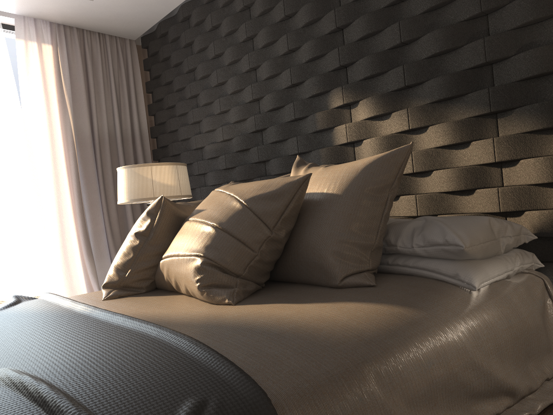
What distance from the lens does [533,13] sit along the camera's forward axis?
5.36 feet

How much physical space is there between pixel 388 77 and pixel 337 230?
99cm

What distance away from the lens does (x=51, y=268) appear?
3830 millimetres

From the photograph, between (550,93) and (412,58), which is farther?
(412,58)

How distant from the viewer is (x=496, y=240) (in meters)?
1.61

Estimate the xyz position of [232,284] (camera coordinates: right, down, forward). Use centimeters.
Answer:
(-14, 25, 156)

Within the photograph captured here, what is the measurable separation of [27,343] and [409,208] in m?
1.57

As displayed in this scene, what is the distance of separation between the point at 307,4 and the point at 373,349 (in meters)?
2.08

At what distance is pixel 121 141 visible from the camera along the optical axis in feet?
13.8

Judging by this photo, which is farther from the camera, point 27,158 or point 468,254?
point 27,158

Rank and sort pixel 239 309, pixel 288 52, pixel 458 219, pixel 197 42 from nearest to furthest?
pixel 239 309 → pixel 458 219 → pixel 288 52 → pixel 197 42

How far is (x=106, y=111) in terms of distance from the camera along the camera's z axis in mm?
4257

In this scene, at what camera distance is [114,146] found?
14.0 ft

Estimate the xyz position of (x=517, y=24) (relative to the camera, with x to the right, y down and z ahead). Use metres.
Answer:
(0.90, -0.69, 1.70)

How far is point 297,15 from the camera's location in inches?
107

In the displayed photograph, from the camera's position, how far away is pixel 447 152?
6.60 feet

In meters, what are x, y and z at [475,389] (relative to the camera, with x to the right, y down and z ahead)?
(0.52, 0.47, 1.19)

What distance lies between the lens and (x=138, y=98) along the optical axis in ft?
14.5

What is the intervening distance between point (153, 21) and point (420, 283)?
3418 mm

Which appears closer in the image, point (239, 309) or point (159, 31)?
point (239, 309)

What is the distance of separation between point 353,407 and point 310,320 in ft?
0.99

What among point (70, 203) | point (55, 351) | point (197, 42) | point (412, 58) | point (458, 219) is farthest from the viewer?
point (70, 203)

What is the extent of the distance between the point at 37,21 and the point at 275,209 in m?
3.22
